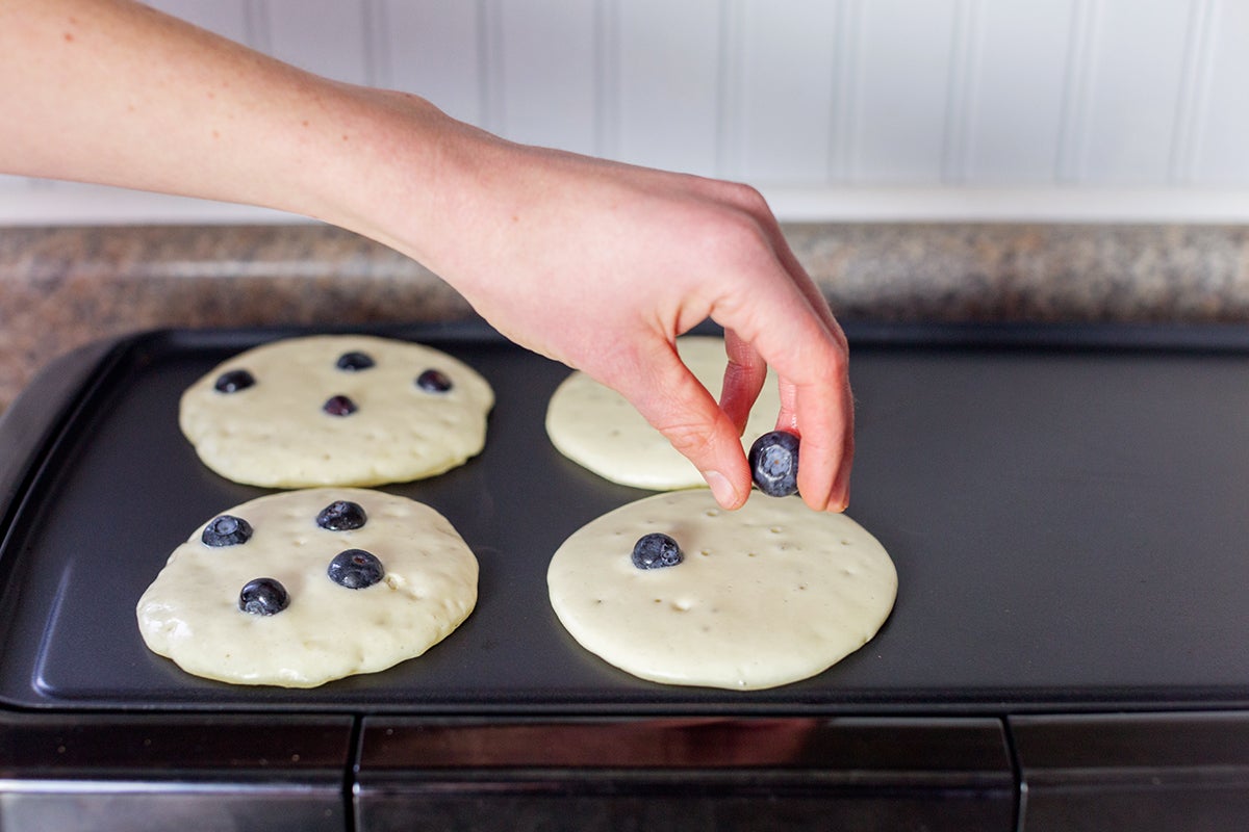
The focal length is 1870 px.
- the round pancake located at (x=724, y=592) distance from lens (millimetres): 619
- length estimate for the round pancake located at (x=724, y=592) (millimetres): 115
